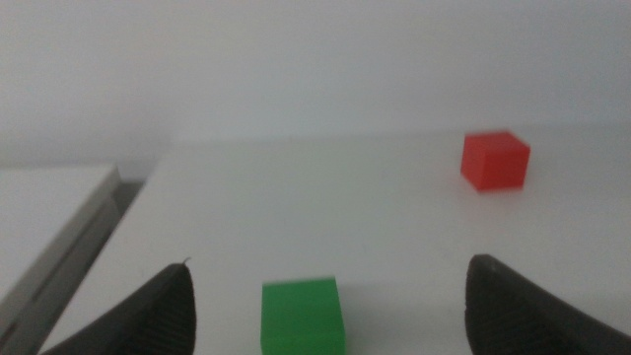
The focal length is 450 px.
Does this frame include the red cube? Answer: yes
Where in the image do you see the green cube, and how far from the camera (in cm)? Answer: 303,316, 27.0 cm
